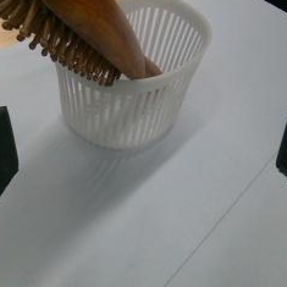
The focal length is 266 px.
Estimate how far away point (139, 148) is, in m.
0.26
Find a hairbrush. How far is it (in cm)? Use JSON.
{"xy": [85, 31], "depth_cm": 12.0}
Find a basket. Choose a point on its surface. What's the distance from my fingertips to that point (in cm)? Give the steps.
Where the fingertips would meet: pixel (141, 129), depth ≈ 10.8 cm
Basket: pixel (133, 98), depth ≈ 18.7 cm
Ahead = object depth − fingertip depth = 18.7 − 10.8 = 7.9 cm
Right of the fingertips ≈ -0.2 cm
Down from the fingertips ≈ -2.5 cm
Straight-line distance = √(ahead² + right² + down²) = √(7.9² + (-0.2)² + (-2.5)²) = 8.3 cm
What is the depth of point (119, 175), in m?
0.24
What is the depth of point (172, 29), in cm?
26.4
